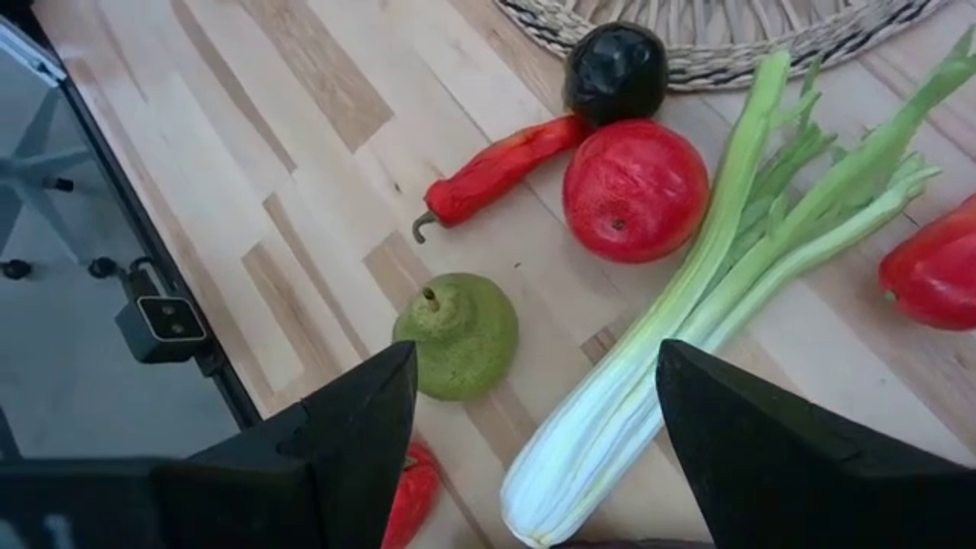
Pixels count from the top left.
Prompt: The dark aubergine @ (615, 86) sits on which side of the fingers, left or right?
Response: right

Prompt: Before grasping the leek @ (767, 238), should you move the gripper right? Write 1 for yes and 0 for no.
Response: 1

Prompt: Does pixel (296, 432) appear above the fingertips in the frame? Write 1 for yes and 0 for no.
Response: 0

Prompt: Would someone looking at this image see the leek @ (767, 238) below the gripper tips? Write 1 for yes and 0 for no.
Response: 0

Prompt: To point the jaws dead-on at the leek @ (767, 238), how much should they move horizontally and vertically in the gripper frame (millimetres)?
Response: right by 140 millimetres, then down by 22 millimetres

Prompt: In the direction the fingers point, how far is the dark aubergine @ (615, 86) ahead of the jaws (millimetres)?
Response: 212 millimetres

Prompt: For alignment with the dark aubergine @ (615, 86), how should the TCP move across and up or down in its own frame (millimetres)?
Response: right by 60 millimetres, then up by 56 millimetres

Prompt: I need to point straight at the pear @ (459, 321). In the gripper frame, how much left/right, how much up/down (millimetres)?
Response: left by 28 millimetres, then down by 62 millimetres

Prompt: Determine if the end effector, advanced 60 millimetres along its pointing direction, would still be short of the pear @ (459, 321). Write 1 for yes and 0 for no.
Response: 1

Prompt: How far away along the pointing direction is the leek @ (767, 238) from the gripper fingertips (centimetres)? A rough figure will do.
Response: 17 centimetres

